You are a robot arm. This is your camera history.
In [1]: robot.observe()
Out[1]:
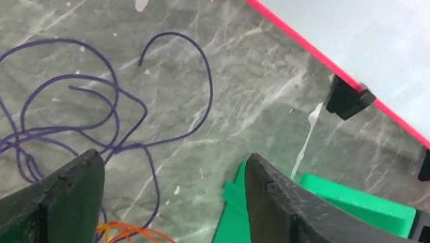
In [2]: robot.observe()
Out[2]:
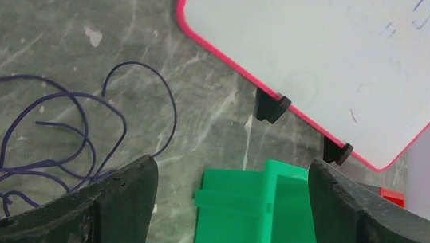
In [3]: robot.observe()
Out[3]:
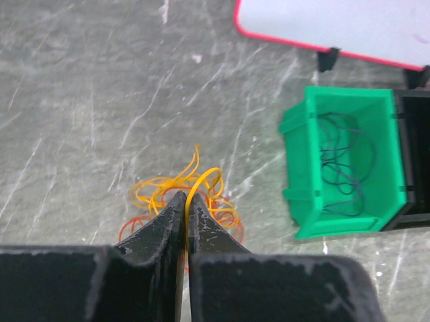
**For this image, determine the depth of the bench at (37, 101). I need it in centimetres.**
About 34.3 cm

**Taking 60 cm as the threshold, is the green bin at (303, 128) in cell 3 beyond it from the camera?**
Nope

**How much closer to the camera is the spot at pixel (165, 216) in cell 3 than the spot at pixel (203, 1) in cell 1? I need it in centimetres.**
17.5 cm

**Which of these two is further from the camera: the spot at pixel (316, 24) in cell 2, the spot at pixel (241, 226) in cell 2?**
The spot at pixel (316, 24) in cell 2

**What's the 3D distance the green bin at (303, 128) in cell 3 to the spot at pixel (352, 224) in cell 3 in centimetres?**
About 13.8 cm

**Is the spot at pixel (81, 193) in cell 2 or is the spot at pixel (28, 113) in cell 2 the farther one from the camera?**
The spot at pixel (28, 113) in cell 2

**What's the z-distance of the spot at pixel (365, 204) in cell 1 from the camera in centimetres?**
About 27.8 cm

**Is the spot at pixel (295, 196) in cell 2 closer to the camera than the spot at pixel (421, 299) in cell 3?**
Yep

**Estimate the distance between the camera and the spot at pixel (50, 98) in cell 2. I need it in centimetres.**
About 22.5 cm

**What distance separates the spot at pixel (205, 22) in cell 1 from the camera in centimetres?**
About 28.4 cm

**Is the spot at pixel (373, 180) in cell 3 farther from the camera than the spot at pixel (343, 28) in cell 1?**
Yep

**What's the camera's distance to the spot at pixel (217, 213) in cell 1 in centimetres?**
About 31.8 cm

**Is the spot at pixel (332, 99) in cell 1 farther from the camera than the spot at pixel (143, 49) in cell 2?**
Yep

